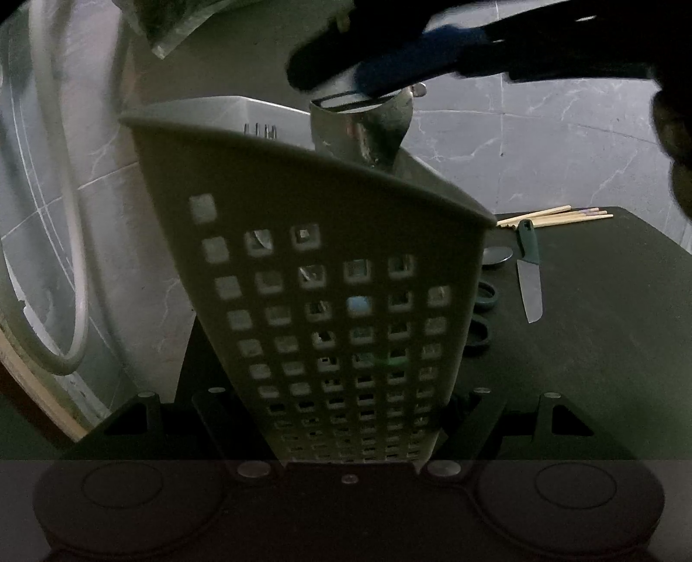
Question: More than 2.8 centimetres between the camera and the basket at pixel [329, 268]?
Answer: Yes.

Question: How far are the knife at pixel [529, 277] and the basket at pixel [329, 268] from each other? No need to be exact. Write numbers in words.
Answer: Thirty-one centimetres.

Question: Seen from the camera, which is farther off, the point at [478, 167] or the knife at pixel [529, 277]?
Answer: The point at [478, 167].

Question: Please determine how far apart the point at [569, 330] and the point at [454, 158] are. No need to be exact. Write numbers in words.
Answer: Twenty-five centimetres.

